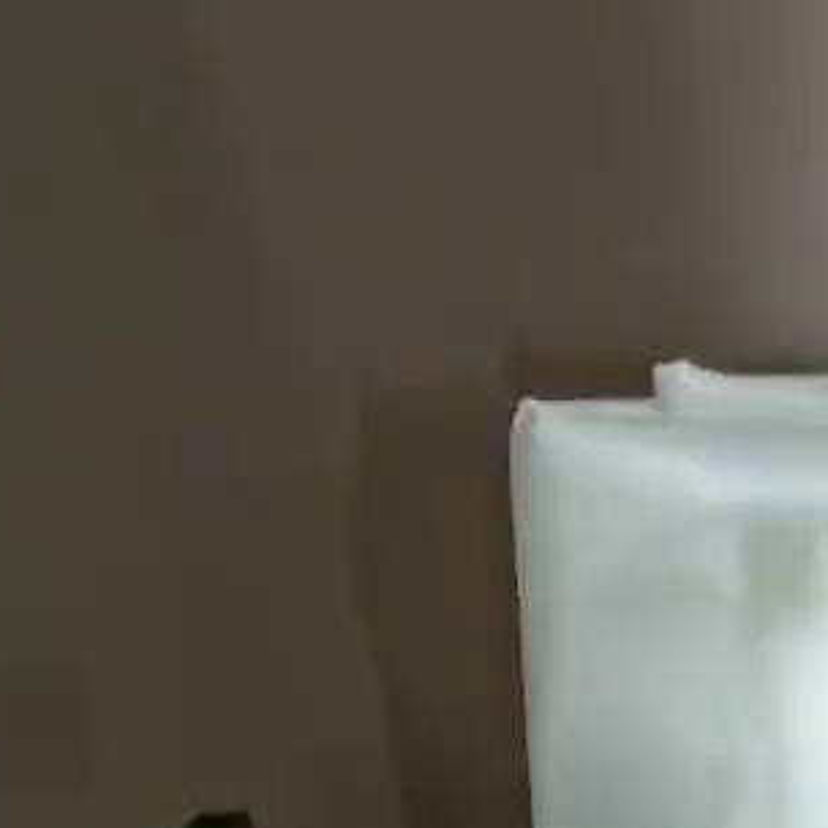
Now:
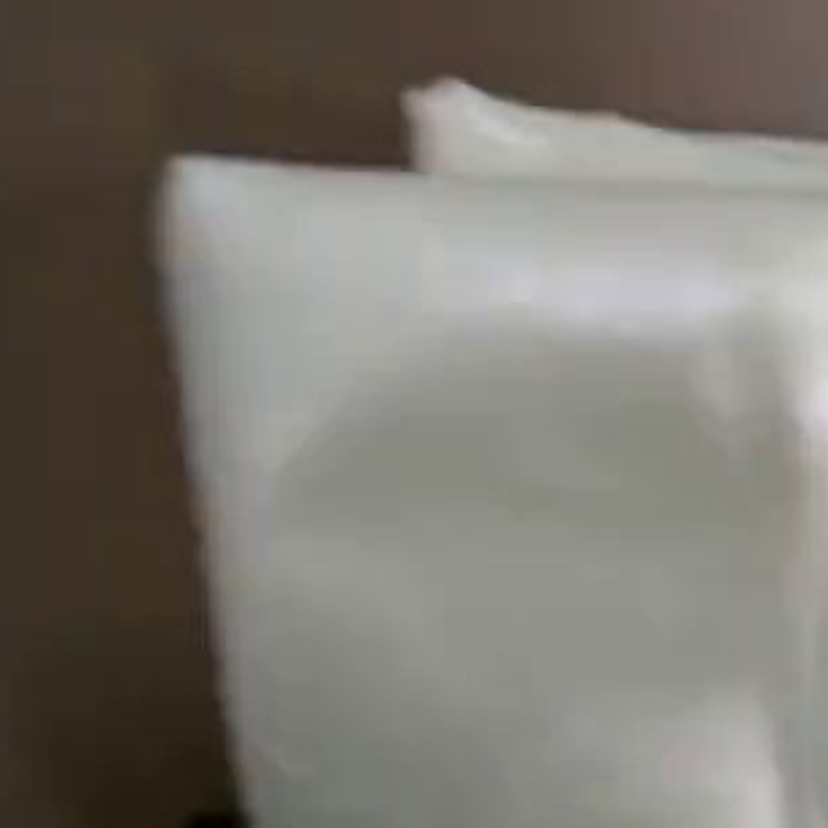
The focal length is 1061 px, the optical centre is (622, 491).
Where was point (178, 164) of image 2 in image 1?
[525, 407]
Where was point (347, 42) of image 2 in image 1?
[614, 326]
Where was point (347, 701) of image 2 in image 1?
[601, 727]
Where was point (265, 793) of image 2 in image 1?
[548, 784]
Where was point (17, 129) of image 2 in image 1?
[440, 388]
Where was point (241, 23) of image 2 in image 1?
[558, 320]
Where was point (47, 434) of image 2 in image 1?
[439, 559]
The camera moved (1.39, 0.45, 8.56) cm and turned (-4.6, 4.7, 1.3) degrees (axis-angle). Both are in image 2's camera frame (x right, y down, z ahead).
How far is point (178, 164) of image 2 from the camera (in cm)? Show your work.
Same point in image 1: (525, 407)
Lens distortion: small
Without the rotation = (525, 407) rotated by (4.6, -4.7, -1.3) degrees = (432, 322)
Shift in x = 432 - 178 = 254 px
Pixels from centre = 432 - 622 = -190 px
Depth = (focal length * move right - pixels from centre * move ahead) / shift = (1061 * 1.39 - (-190) * 8.56) / 254 = (1474.79 - (-1626.4)) / 254 = 3101.19 / 254 = 12.2 cm
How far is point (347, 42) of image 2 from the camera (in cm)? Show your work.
Same point in image 1: (614, 326)
Lens distortion: small
Without the rotation = (614, 326) rotated by (4.6, -4.7, -1.3) degrees = (521, 238)
Shift in y = 238 - 42 = 196 px
Pixels from centre = 238 - 491 = -253 px
Depth = (focal length * move down - pixels from centre * move ahead) / shift = (1061 * 0.45 - (-253) * 8.56) / 196 = (477.45 - (-2165.68)) / 196 = 2643.13 / 196 = 13.5 cm
